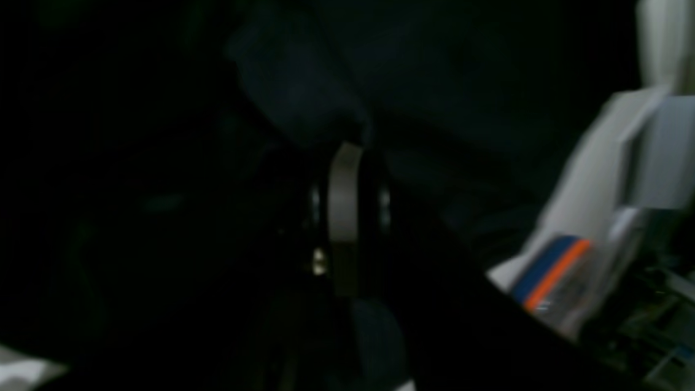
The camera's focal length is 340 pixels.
Q: What's the depth to point (x=648, y=107)?
Options: 21 cm | 35 cm
A: 35 cm
Q: What distance separates point (x=579, y=254) from the camera?
Options: 32 cm | 15 cm
A: 32 cm
Q: how far away is point (x=679, y=176) from the camera in this shot
Options: 168 cm | 80 cm | 38 cm
A: 38 cm
